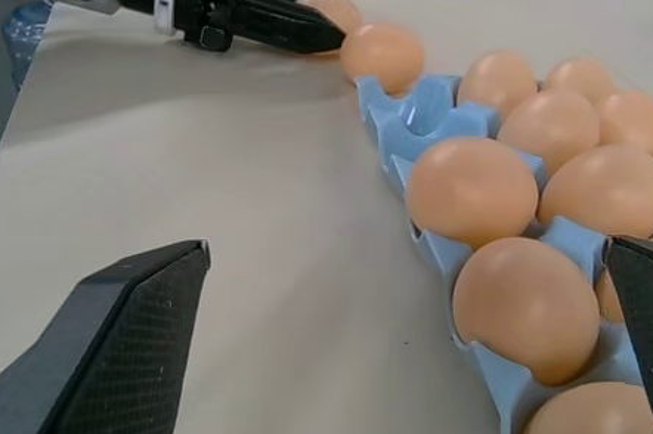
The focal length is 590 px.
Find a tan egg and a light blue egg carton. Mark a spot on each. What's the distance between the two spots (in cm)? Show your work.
Tan egg: pixel (525, 301), depth ~ 16.5 cm
Light blue egg carton: pixel (426, 117), depth ~ 29.9 cm
Difference across the image ~ 7.6 cm
Depth difference = 29.9 - 16.5 = 13.4 cm
Total distance = sqrt(difference across the image**2 + depth difference**2) = sqrt(7.6**2 + 13.4**2) = 15.4 cm
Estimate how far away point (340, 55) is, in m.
0.354
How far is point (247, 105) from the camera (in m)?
0.320
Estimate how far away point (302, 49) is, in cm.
36.3
